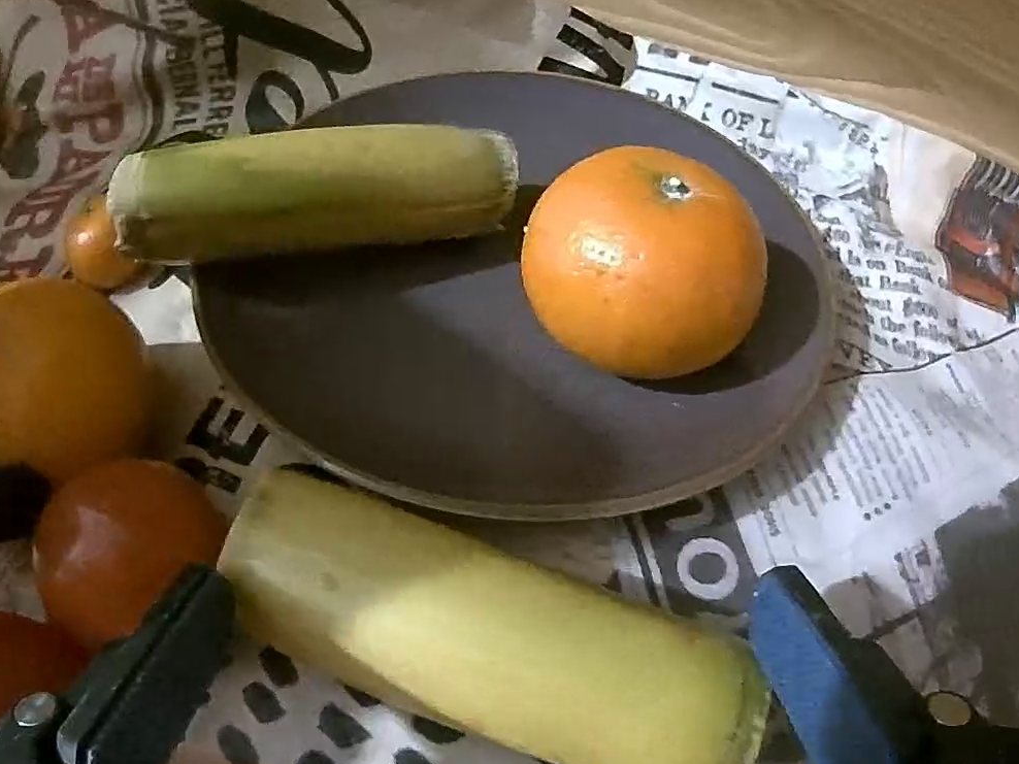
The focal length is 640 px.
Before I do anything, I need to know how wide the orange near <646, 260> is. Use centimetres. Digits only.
6.2
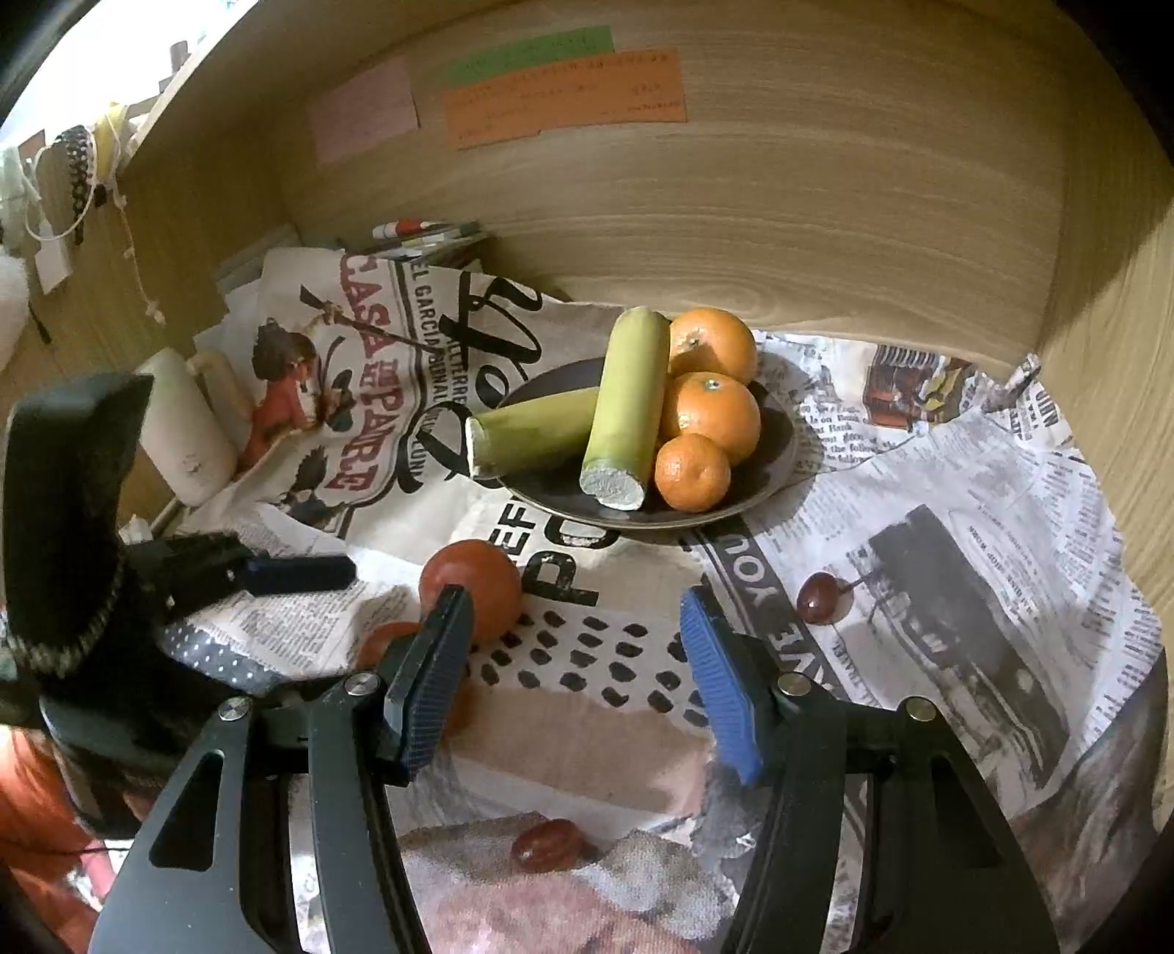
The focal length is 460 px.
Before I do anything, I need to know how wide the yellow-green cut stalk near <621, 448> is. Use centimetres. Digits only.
3.3
